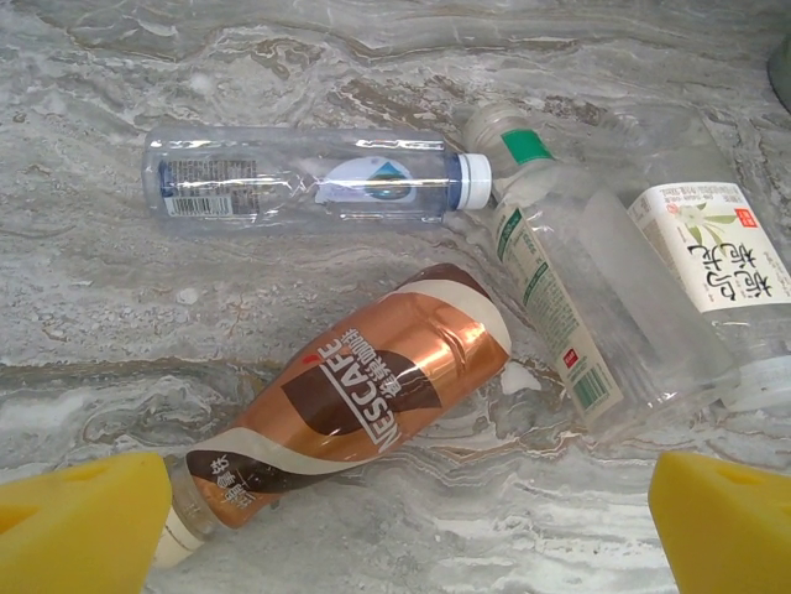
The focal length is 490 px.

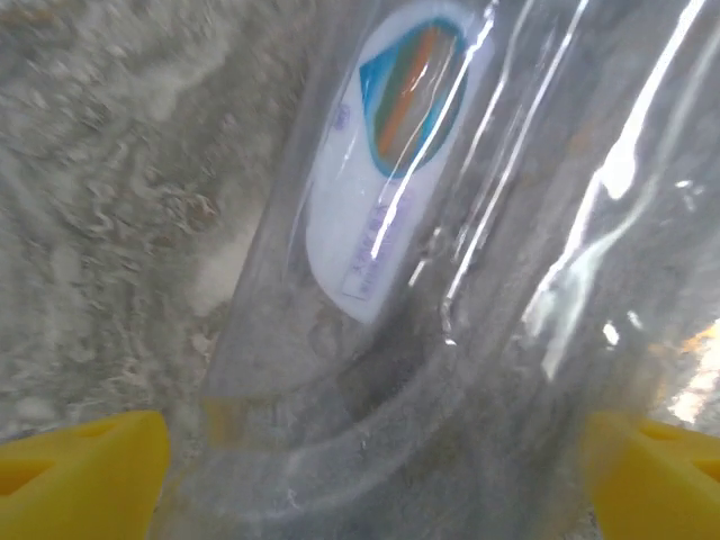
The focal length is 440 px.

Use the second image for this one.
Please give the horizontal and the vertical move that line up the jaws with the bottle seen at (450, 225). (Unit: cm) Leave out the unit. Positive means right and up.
1.6, 4.1
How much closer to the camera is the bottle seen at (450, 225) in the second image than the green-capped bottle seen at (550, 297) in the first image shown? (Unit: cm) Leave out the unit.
14.3
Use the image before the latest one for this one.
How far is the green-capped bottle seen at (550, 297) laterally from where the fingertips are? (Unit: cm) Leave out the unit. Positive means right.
6.9
